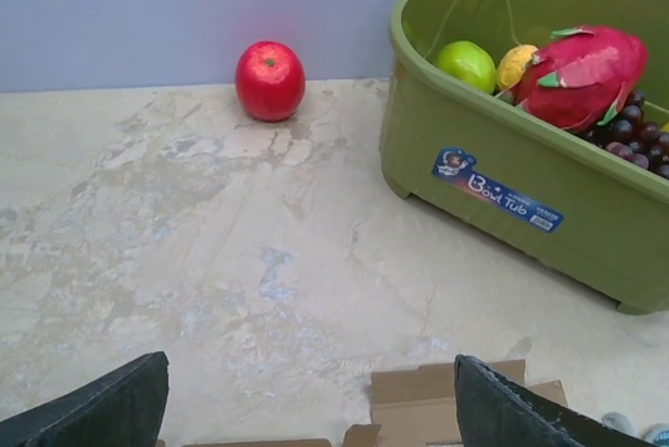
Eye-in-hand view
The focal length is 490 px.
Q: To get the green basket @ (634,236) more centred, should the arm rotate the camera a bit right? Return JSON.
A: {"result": "yes"}
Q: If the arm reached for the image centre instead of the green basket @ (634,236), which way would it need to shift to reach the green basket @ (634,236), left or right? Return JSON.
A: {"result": "right"}
